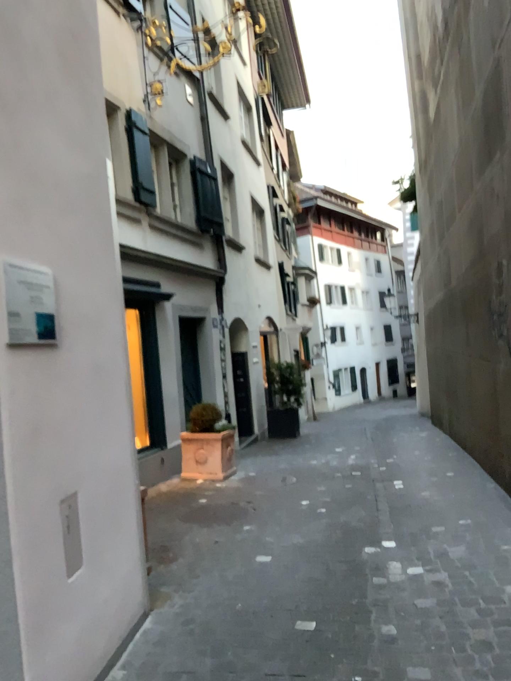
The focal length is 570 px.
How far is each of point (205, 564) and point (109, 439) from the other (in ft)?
4.73

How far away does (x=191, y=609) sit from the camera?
10.1 ft

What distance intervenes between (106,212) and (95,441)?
1216 millimetres

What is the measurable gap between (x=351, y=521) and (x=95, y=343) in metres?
2.78

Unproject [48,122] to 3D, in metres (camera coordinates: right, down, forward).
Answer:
(-0.87, -0.89, 2.40)

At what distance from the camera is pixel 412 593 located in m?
3.14

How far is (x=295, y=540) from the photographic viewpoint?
4.14m

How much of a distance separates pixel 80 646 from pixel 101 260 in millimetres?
1747

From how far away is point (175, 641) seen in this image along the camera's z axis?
108 inches

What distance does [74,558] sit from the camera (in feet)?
7.52

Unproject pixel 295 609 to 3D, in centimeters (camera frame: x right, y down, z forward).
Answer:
(22, 145, 301)

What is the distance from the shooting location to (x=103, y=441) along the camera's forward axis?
106 inches

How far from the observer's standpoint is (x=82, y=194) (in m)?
2.73

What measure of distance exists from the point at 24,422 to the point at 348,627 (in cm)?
186

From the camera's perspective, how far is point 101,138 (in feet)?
9.85

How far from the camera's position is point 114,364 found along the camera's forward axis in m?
2.84

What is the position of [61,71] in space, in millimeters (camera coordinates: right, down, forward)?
(-880, -1192, 2602)

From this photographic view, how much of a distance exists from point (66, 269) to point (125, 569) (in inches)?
59.5
